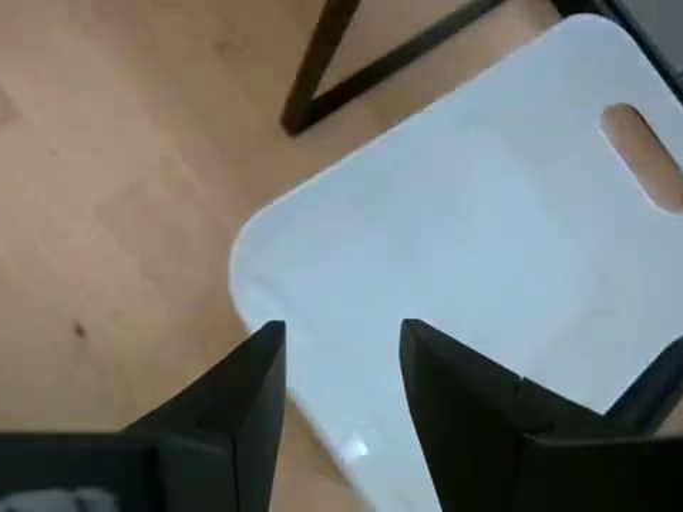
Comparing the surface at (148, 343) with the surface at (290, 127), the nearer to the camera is the surface at (148, 343).
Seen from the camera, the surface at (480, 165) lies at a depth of 0.245m.
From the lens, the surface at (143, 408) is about 0.186m away.
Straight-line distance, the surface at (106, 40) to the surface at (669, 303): 0.327m.
